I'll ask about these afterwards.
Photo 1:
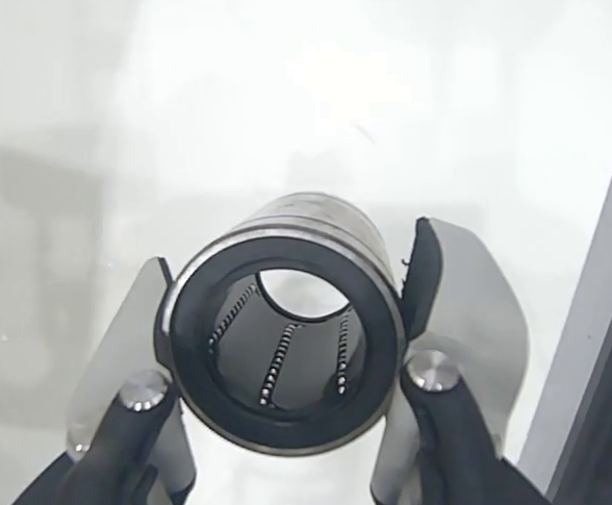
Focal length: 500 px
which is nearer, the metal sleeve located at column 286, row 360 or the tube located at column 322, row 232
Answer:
The tube.
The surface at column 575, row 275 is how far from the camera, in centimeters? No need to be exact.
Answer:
20 centimetres.
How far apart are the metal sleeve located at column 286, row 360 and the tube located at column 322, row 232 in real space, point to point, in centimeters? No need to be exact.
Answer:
4 centimetres.
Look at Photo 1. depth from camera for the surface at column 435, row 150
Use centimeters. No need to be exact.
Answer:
20 centimetres.
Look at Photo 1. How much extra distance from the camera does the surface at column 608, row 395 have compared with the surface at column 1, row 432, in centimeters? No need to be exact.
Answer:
50 centimetres.
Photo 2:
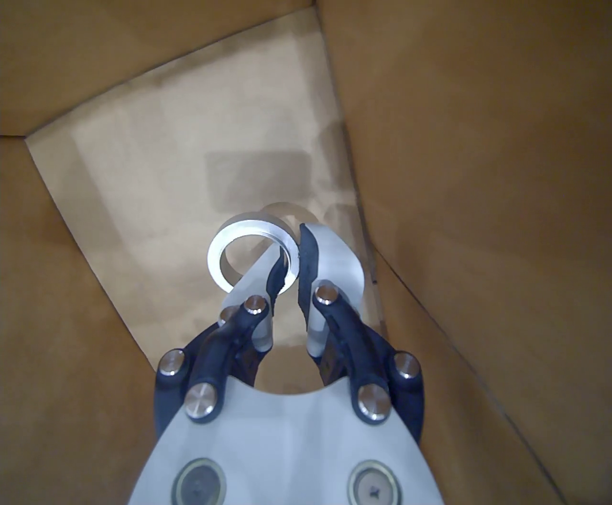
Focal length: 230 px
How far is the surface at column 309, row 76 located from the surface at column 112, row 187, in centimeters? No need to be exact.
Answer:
15 centimetres.
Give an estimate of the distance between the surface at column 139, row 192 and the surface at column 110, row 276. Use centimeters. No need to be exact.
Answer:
8 centimetres.
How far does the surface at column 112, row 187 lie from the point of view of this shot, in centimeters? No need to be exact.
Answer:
16 centimetres.
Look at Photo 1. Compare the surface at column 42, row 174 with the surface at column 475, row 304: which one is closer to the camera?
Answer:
The surface at column 475, row 304.
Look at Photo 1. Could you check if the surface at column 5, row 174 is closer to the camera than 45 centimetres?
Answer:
Yes.
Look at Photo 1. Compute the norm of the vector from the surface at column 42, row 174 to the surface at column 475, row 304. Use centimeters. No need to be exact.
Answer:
21 centimetres.
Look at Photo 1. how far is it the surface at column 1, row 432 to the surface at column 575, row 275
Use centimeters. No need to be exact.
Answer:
29 centimetres.
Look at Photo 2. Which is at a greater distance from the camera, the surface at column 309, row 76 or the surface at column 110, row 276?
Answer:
The surface at column 110, row 276.
